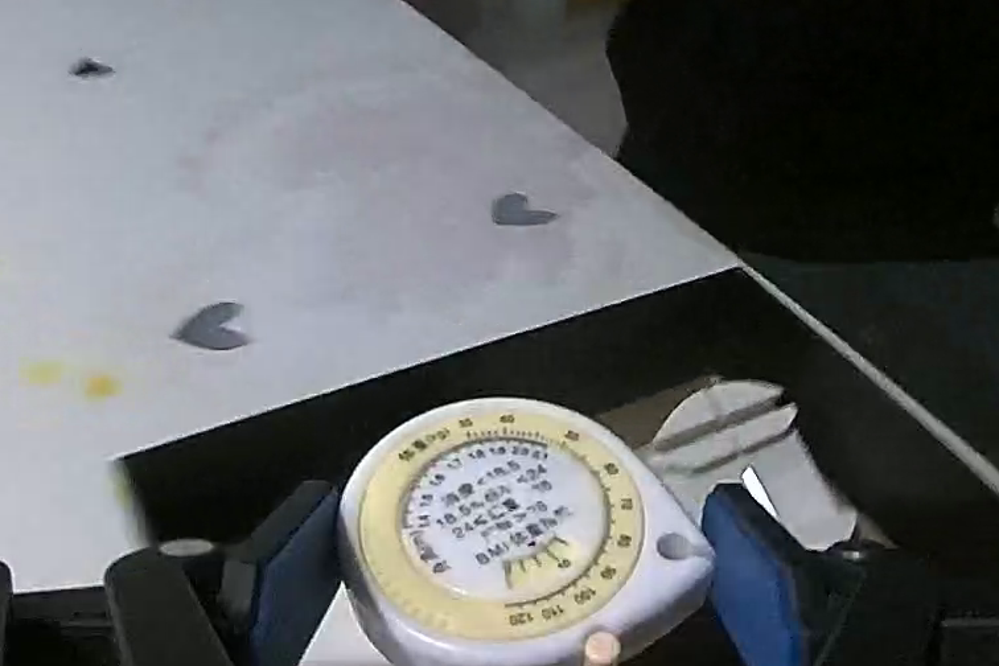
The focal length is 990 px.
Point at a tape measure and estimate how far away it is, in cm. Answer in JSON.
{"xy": [521, 546], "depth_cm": 13.0}
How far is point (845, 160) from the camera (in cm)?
103.4
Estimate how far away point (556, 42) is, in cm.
235.0
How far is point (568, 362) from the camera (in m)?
0.287
